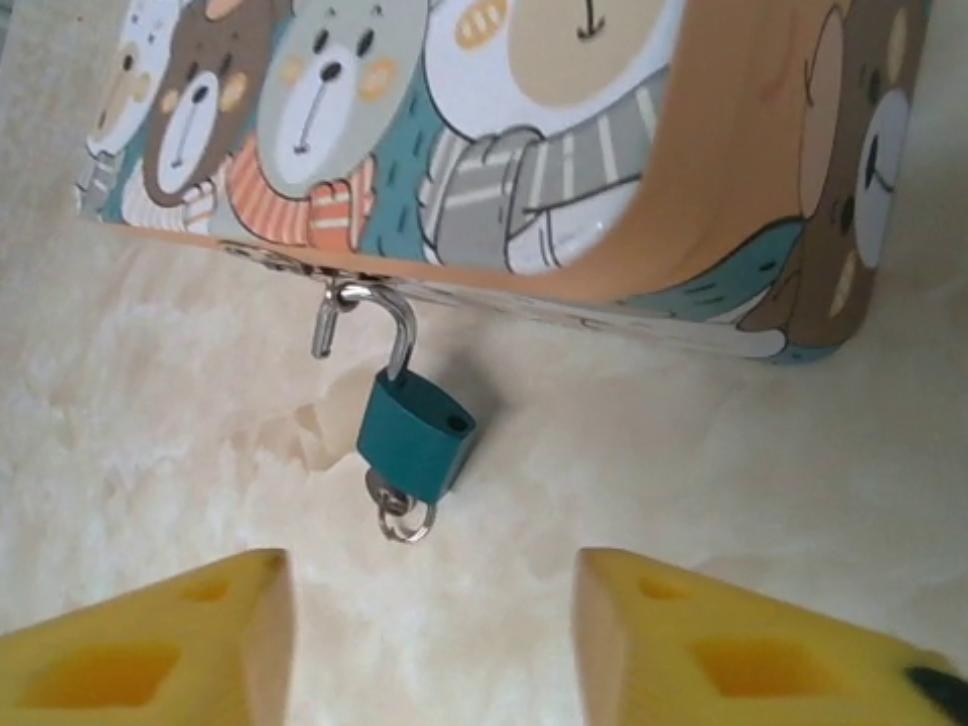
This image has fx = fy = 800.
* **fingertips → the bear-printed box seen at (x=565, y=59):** 6.3 cm
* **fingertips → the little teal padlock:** 7.9 cm
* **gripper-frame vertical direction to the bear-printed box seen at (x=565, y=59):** up
